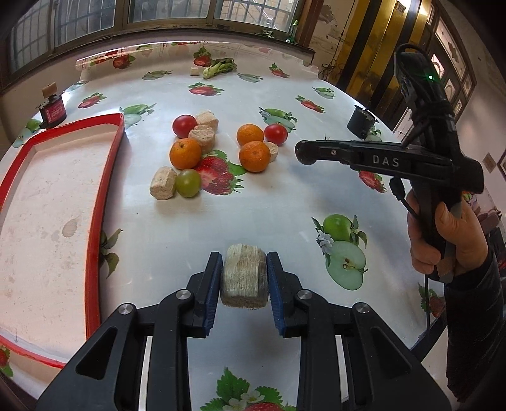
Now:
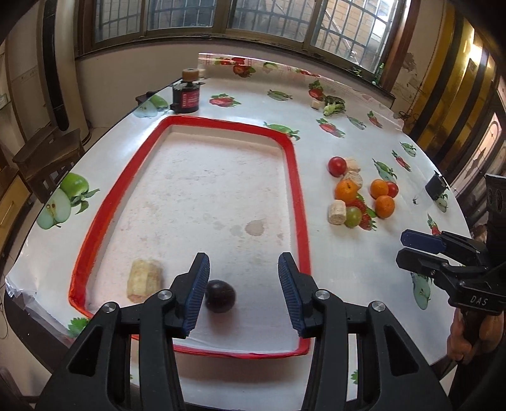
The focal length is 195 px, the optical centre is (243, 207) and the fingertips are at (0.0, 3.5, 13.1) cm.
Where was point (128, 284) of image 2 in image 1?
out of view
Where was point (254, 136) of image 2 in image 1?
[97, 128]
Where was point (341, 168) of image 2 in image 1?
[187, 126]
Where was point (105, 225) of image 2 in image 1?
out of view
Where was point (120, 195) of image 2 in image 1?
out of view
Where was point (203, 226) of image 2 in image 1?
[35, 239]
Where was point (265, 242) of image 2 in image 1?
[75, 242]
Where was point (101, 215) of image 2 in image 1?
out of view
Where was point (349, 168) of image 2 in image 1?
[199, 123]
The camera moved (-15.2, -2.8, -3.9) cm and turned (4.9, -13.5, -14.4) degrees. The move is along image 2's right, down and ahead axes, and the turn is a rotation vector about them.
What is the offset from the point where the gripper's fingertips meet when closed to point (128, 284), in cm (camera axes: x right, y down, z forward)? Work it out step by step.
In image 1: out of view, so can't triangulate
Estimated depth ≈ 12.8 cm
Right of the camera ≈ -9.2 cm
Down from the camera ≈ 6.2 cm
From the fingertips = (right, down, depth) − fingertips = (-9.2, 6.2, 12.8) − (0.0, 3.5, 13.1) = (-9.2, 2.7, -0.3) cm
If I closed now, would that point be between the fingertips? no
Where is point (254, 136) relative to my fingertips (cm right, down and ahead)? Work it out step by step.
In image 1: (97, 128)
Lens distortion: too large to triangulate
Estimated depth ≈ 30.3 cm
Right of the camera ≈ 1.8 cm
Down from the camera ≈ -11.5 cm
From the fingertips = (right, down, depth) − fingertips = (1.8, -11.5, 30.3) − (0.0, 3.5, 13.1) = (1.8, -15.0, 17.2) cm
If I closed now, would that point be between the fingertips? no
